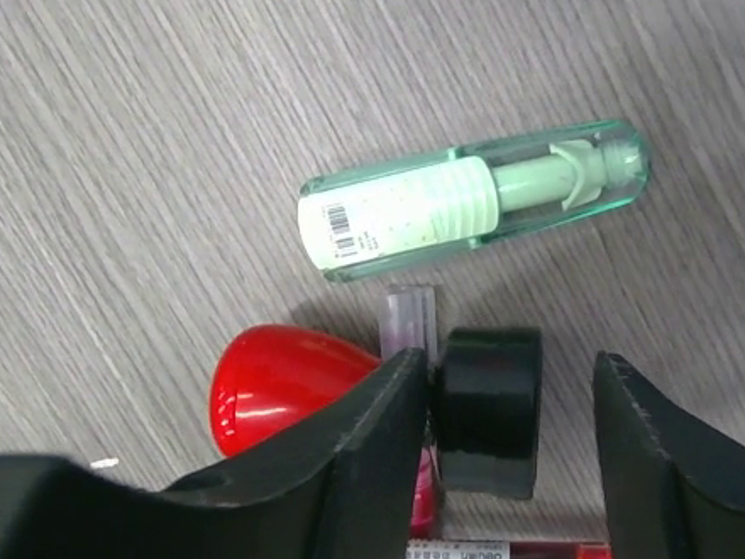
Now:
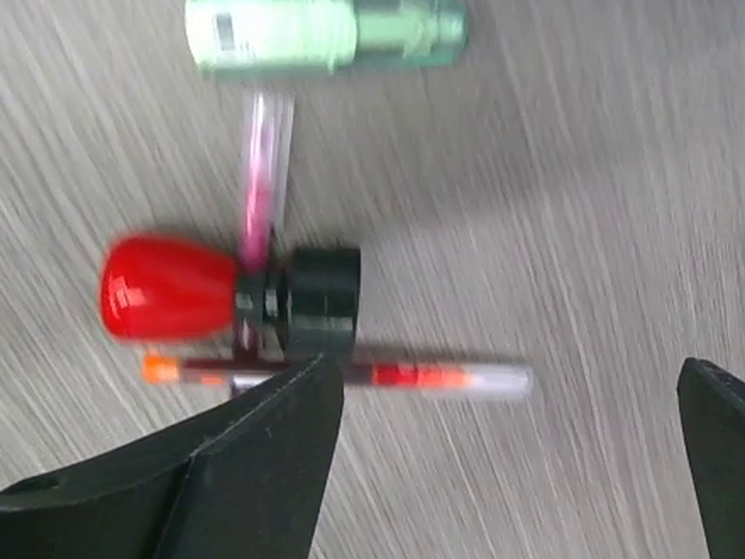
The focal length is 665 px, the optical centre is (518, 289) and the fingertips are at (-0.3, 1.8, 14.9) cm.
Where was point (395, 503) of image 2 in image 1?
out of view
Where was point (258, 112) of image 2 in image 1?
[392, 313]
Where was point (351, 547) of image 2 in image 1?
out of view
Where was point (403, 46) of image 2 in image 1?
[561, 198]
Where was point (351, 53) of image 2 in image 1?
[493, 224]
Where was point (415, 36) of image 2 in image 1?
[575, 183]
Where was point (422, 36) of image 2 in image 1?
[584, 181]
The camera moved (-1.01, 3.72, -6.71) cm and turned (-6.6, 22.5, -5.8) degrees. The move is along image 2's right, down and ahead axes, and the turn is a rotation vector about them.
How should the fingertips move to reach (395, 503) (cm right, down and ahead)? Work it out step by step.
In image 1: out of view, so can't triangulate
Depth ~ 28.3 cm
Right of the camera = (x - centre x) * depth / focal length = (395 - 518) * 28.3 / 665 = -5.2 cm
Down from the camera = (y - centre y) * depth / focal length = (503 - 289) * 28.3 / 665 = 9.1 cm
From the fingertips = (right, down, depth) - fingertips = (-5.2, 9.1, 28.3) - (-0.3, 1.8, 14.9) = (-4.9, 7.3, 13.4) cm
If I closed now, would that point be between the fingertips? no
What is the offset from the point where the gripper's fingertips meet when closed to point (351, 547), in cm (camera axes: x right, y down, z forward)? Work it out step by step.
In image 1: out of view, so can't triangulate
Depth ~ 28.4 cm
Right of the camera = (x - centre x) * depth / focal length = (351 - 518) * 28.4 / 665 = -7.1 cm
Down from the camera = (y - centre y) * depth / focal length = (547 - 289) * 28.4 / 665 = 11.0 cm
From the fingertips = (right, down, depth) - fingertips = (-7.1, 11.0, 28.4) - (-0.3, 1.8, 14.9) = (-6.8, 9.2, 13.5) cm
If I closed now, would that point be between the fingertips? no
